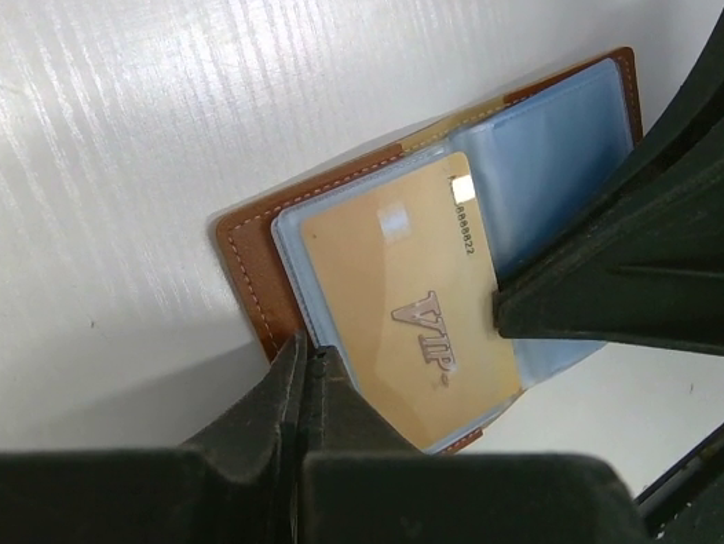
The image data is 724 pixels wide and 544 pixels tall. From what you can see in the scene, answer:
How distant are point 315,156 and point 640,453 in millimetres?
213

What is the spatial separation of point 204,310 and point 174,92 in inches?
2.13

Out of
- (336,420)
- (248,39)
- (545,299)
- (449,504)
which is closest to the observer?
(449,504)

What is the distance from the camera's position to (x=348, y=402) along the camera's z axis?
97mm

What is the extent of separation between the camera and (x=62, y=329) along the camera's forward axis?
0.122 meters

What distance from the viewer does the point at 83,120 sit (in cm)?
11.9

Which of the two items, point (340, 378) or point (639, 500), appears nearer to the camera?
point (340, 378)

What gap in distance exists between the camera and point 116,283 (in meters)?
0.127

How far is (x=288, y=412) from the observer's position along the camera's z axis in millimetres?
92

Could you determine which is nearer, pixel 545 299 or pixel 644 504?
pixel 545 299

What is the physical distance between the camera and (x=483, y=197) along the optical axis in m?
0.169

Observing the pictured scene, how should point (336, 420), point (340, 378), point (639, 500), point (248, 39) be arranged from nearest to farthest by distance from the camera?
point (336, 420), point (340, 378), point (248, 39), point (639, 500)

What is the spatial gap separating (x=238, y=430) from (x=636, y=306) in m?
0.127

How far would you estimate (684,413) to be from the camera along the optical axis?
0.876ft

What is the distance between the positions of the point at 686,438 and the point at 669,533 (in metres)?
0.054

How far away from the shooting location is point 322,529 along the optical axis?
0.030 meters

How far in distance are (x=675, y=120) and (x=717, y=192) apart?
25 millimetres

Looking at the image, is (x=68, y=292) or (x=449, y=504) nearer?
(x=449, y=504)

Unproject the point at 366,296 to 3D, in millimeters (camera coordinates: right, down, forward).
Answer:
(1, 7, 154)

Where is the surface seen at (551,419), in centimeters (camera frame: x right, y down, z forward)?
(7.6, 5.9, 21.6)

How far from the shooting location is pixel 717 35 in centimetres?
14.9

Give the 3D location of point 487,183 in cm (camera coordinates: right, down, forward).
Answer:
(3.9, -2.7, 16.8)

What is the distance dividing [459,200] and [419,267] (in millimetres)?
24
